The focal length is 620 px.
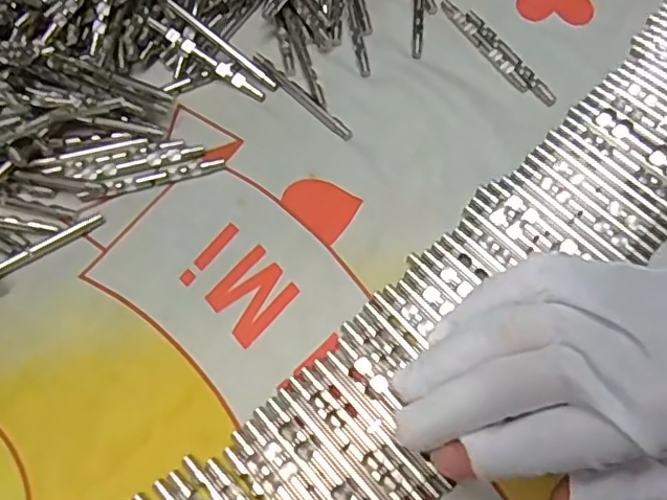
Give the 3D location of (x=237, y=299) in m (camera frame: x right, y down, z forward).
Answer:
(-0.041, 0.021, 0.266)

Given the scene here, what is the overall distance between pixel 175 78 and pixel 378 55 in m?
0.103

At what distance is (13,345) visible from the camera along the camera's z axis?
255 millimetres

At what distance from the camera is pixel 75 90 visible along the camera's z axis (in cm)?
29.9

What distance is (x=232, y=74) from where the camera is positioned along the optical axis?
30.8 centimetres

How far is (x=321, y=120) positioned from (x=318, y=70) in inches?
1.22

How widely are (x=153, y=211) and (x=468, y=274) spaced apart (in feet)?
0.470

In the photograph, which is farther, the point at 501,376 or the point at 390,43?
the point at 390,43

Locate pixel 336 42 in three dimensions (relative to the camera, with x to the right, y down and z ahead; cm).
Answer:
(0.2, -10.8, 32.3)

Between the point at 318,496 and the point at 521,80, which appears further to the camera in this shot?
the point at 521,80

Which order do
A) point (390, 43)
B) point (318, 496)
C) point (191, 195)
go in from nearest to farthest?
point (318, 496) < point (191, 195) < point (390, 43)

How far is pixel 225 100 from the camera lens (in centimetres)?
30.8

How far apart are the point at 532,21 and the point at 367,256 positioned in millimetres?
162

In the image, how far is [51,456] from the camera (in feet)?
0.776

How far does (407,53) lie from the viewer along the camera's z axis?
318 millimetres

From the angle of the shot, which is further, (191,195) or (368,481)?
(191,195)

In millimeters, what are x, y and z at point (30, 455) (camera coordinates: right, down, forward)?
(-115, 78, 236)

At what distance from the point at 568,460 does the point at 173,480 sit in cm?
14.0

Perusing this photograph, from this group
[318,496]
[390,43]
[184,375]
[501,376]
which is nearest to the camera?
[501,376]

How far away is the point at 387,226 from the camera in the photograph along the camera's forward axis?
279 millimetres

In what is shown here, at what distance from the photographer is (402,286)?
10.38 inches

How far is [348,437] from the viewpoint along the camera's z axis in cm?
23.8

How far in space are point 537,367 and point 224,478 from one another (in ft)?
0.396
